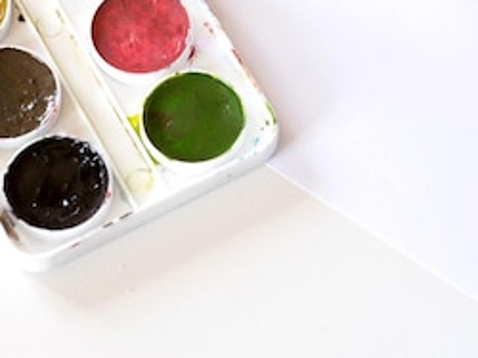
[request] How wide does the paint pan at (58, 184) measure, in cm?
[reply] 3.0 cm
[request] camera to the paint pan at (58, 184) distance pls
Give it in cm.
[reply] 62.9 cm
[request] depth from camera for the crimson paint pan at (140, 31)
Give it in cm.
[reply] 65.3 cm
